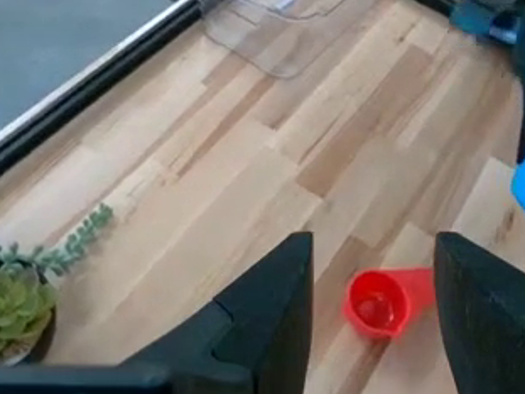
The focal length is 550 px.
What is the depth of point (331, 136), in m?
0.639
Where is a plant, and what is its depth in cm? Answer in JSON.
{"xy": [10, 305], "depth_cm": 40.1}
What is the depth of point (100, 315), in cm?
48.0
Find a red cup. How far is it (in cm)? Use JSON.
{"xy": [389, 293], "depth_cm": 51.8}
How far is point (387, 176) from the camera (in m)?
0.620
